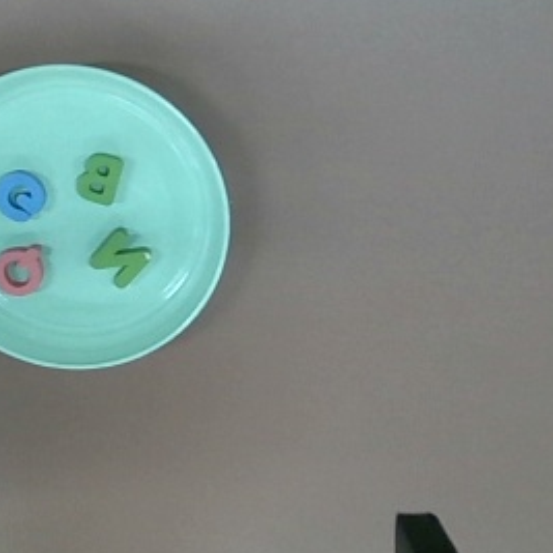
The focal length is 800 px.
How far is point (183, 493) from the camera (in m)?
0.588
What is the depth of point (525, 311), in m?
0.541
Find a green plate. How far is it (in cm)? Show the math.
Location: (71, 208)
Opposite edges: (70, 65), (70, 367)
Apparent size = 367 - 65 = 302 px
True size ~ 19.7 cm
Depth = focal length * true size / apparent size = 800 * 19.7 / 302 = 52.2 cm
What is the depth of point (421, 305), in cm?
54.1
